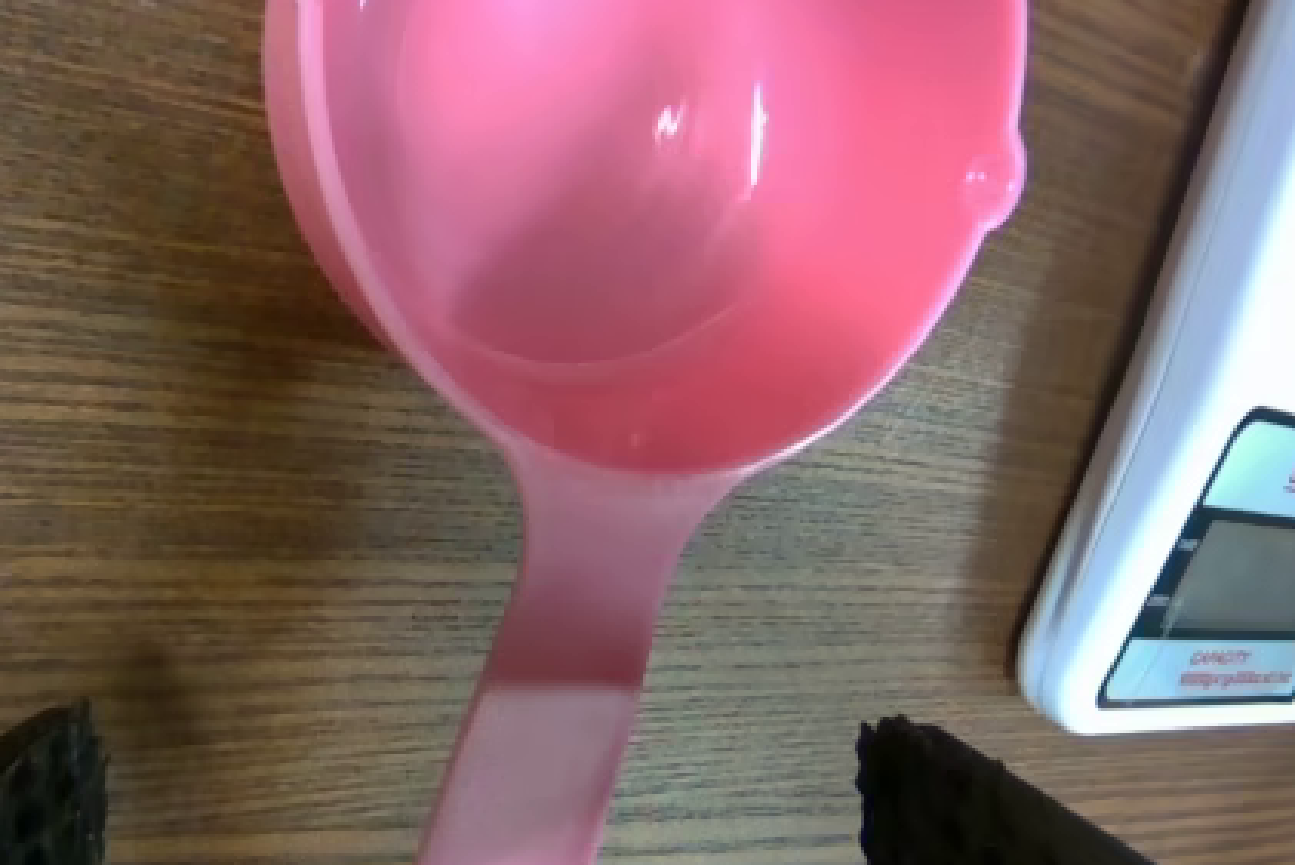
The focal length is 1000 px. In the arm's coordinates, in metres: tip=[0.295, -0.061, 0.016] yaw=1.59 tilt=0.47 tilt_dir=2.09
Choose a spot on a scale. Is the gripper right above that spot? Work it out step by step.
Scale: pixel (1265, 577)
Going straight down, the gripper lands at: (496, 768)
Offset right in the image ≈ 0.154 m
Offset up in the image ≈ -0.012 m, after correcting for the viewing angle (in raw pixels, the point is above the landing spot)
Image right, in the arm's axes = (cos(yaw), sin(yaw)) = (cos(1.59), sin(1.59)) = (-0.019, 1.000)
Image up, in the arm's axes = (-sin(yaw), cos(yaw)) = (-1.000, -0.019)
Move = offset right × image right + offset up × image up = 0.154 × (-0.019, 1.000) + (-0.012) × (-1.000, -0.019) = (0.009, 0.154) m
Goal = tip + move = (0.295, -0.061) + (0.009, 0.154) = (0.304, 0.093) m
Length of the move = √(0.009² + 0.154²) = 0.154 m
Lined up (within 0.02 m)? 0.154 ≥ 0.02, so no
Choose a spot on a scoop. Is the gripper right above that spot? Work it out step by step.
Scoop: pixel (644, 72)
Going straight down, the gripper lands at: (496, 768)
Offset right in the image ≈ 0.027 m
Offset up in the image ≈ 0.066 m
Image right, in the arm's axes = (cos(yaw), sin(yaw)) = (cos(1.59), sin(1.59)) = (-0.019, 1.000)
Image up, in the arm's axes = (-sin(yaw), cos(yaw)) = (-1.000, -0.019)
Move = offset right × image right + offset up × image up = 0.027 × (-0.019, 1.000) + 0.066 × (-1.000, -0.019) = (-0.067, 0.026) m
Goal = tip + move = (0.295, -0.061) + (-0.067, 0.026) = (0.228, -0.035) m
Length of the move = √((-0.067)² + 0.026²) = 0.072 m
Lined up (within 0.02 m)? 0.072 ≥ 0.02, so no
